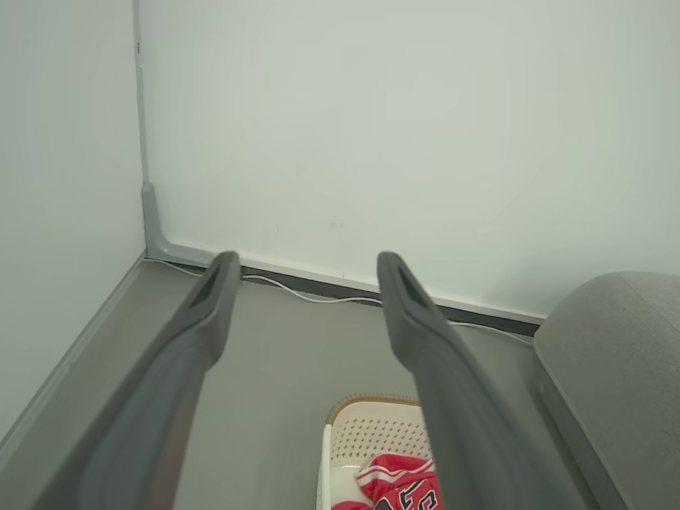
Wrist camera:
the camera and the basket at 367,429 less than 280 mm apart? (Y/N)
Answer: N
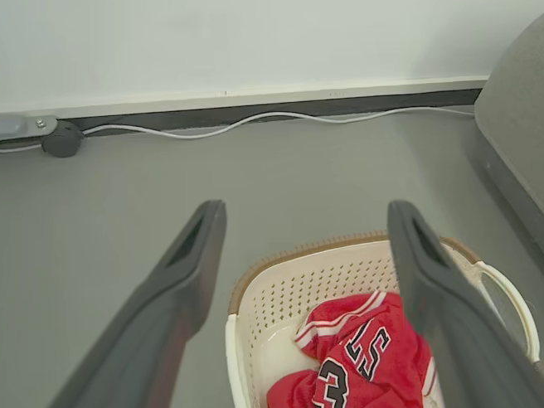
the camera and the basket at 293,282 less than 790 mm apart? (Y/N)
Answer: Y
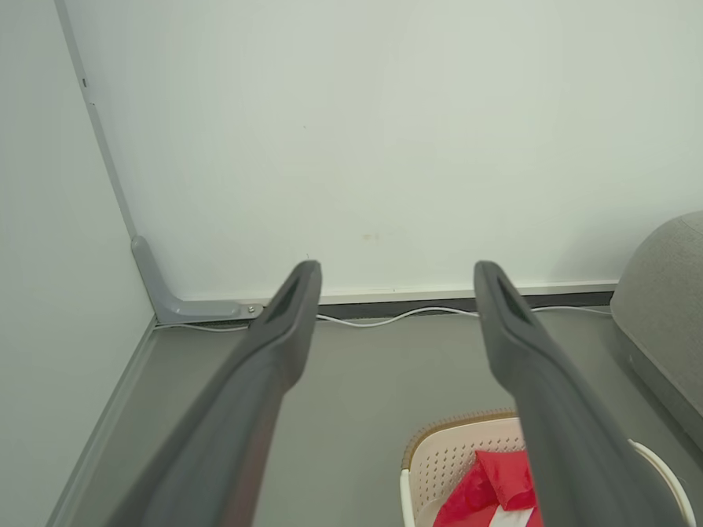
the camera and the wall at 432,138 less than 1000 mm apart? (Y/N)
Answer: Y
